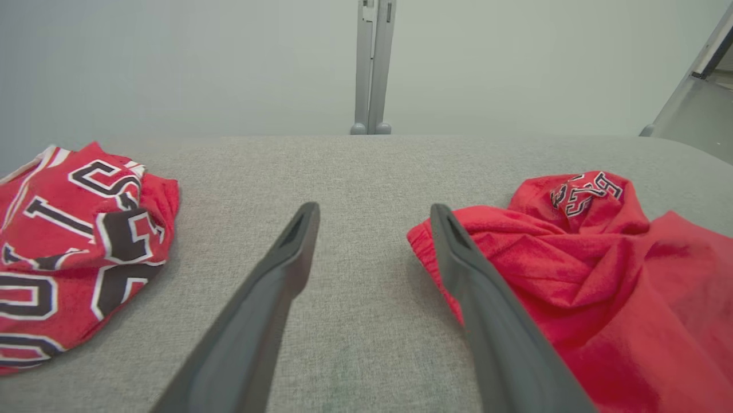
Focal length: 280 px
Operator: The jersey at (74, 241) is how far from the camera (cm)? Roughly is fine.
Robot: It's roughly 16 centimeters from the lens.
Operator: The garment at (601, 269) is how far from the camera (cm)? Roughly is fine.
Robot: It's roughly 15 centimeters from the lens.
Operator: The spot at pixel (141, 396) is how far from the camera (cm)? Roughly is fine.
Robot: It's roughly 14 centimeters from the lens.
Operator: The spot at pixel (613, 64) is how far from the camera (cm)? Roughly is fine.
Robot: It's roughly 72 centimeters from the lens.
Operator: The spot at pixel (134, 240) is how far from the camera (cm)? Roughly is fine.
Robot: It's roughly 16 centimeters from the lens.
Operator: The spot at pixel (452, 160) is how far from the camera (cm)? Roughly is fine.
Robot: It's roughly 34 centimeters from the lens.
